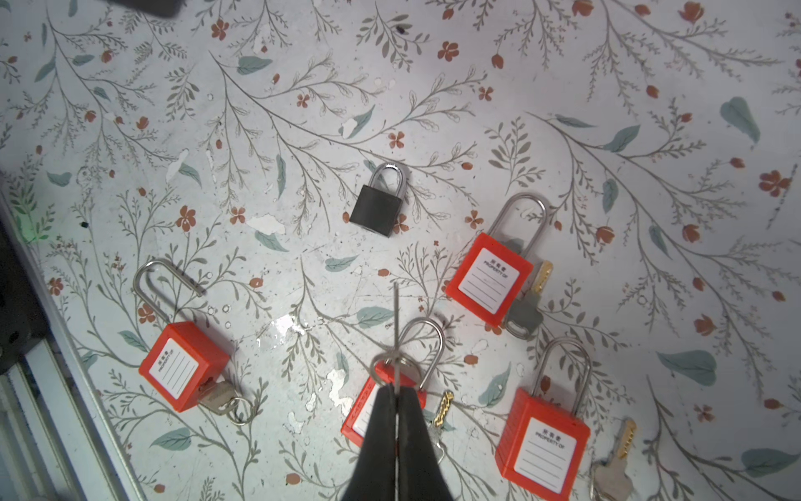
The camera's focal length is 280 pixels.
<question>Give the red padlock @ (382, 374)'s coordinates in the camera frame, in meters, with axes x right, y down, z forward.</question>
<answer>[-0.010, 0.079, 0.179]</answer>
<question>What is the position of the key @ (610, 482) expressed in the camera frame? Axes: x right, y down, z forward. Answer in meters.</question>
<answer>[0.131, 0.138, 0.172]</answer>
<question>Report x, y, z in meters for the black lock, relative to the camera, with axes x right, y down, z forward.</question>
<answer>[-0.015, -0.022, 0.202]</answer>
